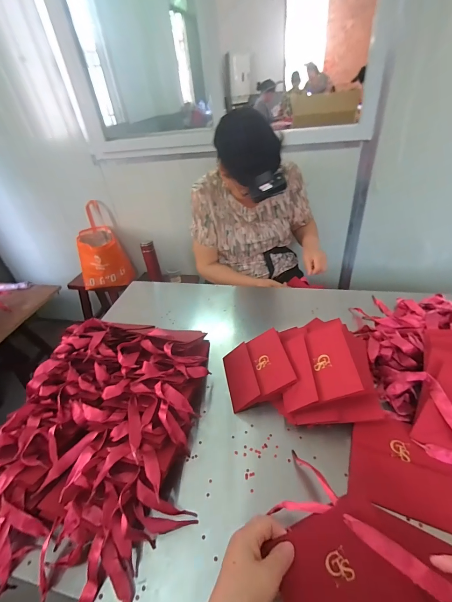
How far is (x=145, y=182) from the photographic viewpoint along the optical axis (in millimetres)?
1410

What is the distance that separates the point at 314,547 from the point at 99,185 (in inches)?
61.18

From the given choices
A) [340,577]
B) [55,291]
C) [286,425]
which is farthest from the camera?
[55,291]

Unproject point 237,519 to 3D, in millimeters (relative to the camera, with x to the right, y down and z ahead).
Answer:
(17, 320, 416)

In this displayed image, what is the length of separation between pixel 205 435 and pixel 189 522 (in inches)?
5.45

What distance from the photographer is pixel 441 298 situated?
2.237ft

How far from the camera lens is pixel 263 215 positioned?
1.043 meters

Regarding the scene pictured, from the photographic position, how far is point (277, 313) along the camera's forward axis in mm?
963

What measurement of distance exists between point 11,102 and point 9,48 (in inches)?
8.13

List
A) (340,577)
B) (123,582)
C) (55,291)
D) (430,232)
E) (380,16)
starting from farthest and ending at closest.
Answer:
(55,291) → (430,232) → (380,16) → (123,582) → (340,577)

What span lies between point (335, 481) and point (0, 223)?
2.160 m

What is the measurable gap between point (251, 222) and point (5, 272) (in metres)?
1.805

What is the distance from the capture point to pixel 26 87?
131.9cm

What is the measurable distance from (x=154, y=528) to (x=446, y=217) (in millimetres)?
1537

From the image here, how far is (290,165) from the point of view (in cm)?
99.0

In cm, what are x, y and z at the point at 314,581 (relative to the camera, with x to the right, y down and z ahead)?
(10.1, 31.9, 32.2)

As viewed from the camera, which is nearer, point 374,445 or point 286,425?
point 374,445

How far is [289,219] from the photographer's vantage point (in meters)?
1.103

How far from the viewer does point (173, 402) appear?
0.496 metres

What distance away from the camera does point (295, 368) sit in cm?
53.1

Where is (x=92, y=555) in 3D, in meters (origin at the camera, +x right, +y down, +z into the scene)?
(-0.177, 0.336, 0.375)

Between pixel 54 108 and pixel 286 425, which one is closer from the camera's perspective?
pixel 286 425

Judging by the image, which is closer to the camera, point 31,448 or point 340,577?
point 340,577
